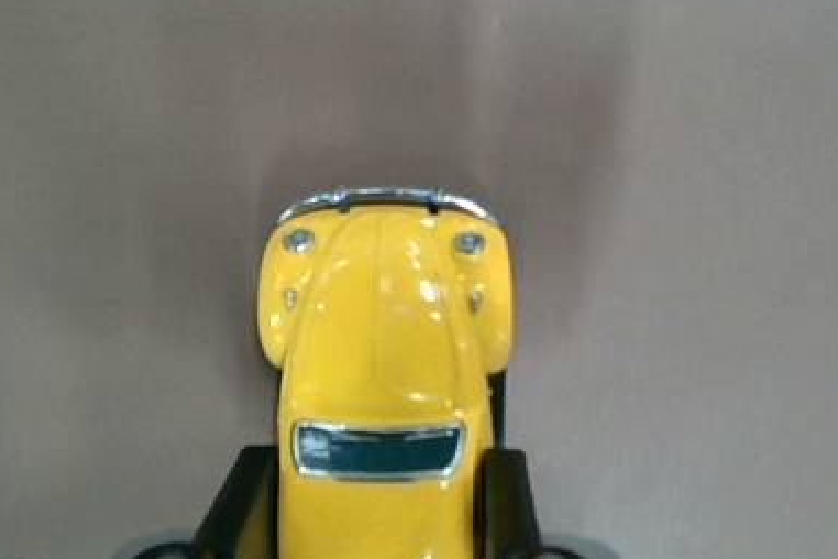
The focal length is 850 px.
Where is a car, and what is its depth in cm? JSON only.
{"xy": [377, 472], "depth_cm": 14.1}
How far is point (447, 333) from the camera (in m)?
0.145
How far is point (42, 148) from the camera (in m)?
0.159
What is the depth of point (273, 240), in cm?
15.0
